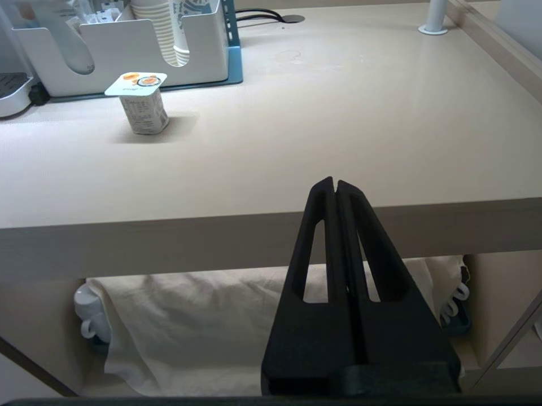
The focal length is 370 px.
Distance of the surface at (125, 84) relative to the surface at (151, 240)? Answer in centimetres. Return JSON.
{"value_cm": 21.2}
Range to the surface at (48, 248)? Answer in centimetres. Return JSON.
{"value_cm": 41.7}
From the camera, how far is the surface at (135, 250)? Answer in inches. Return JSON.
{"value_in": 16.5}
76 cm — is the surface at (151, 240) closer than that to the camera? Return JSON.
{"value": true}
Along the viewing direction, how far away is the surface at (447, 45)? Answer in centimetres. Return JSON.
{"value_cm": 65.1}
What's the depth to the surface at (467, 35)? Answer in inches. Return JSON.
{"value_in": 26.8}
